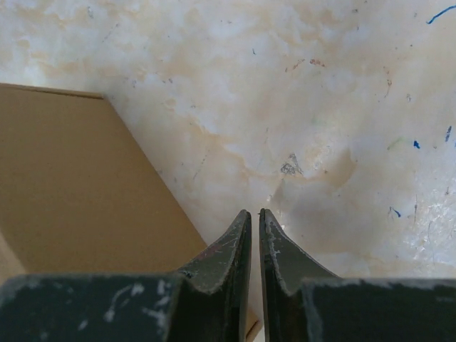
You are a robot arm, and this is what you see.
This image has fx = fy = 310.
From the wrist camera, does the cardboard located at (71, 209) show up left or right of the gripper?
left

